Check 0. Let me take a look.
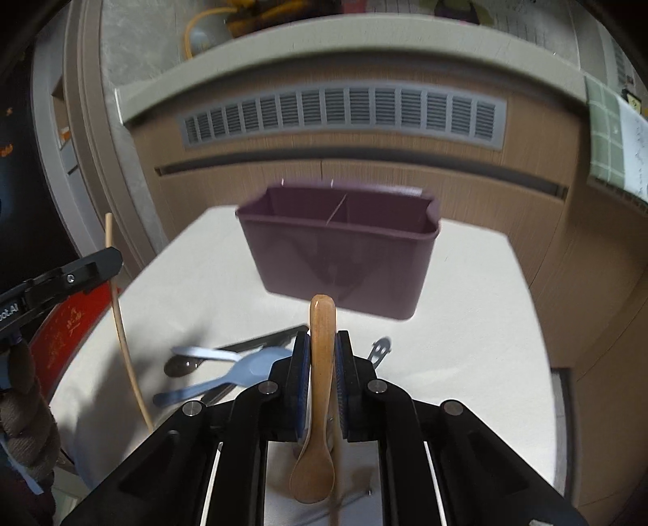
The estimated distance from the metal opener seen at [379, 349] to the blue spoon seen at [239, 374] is 12.8cm.
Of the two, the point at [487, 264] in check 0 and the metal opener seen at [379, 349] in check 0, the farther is the point at [487, 264] in check 0.
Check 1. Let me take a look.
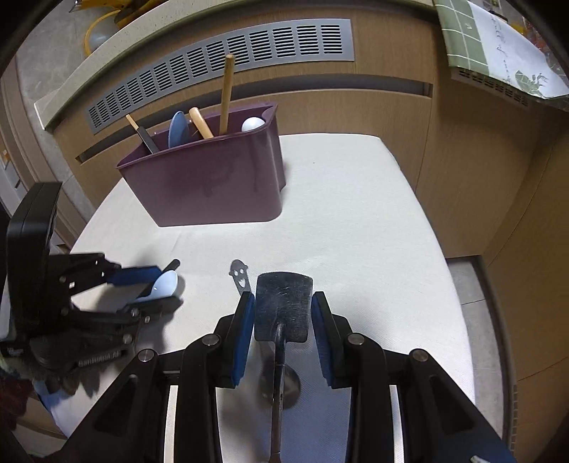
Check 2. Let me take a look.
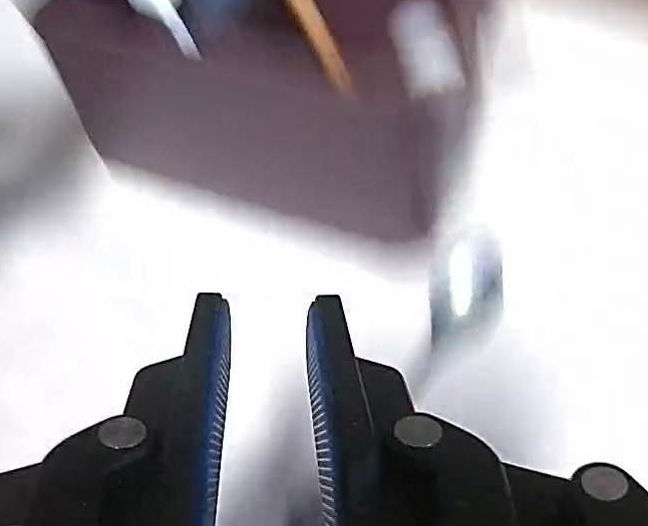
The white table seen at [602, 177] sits 27.1cm from the camera.
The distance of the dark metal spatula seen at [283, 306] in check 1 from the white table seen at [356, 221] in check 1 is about 15.2cm.
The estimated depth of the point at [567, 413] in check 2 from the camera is 21.6cm.
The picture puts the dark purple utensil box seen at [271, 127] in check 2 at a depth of 21.4cm.
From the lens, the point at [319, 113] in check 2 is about 19.7cm away.
